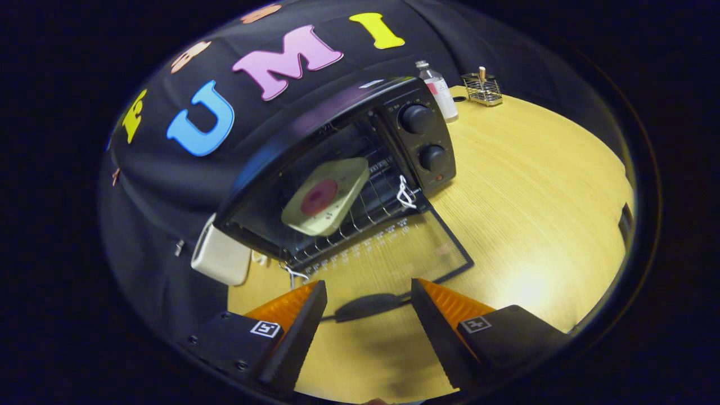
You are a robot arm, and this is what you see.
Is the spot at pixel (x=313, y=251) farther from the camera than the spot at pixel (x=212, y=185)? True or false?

False.

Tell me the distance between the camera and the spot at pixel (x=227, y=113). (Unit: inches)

Around 18.0 in.

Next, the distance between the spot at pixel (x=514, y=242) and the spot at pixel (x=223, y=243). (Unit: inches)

Around 24.3 in.

